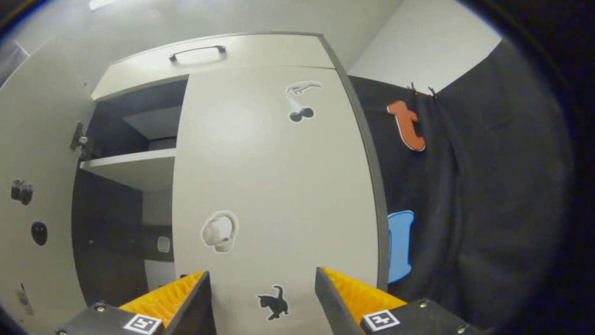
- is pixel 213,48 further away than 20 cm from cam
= yes
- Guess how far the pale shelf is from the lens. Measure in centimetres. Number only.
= 28.8
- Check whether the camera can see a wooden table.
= no
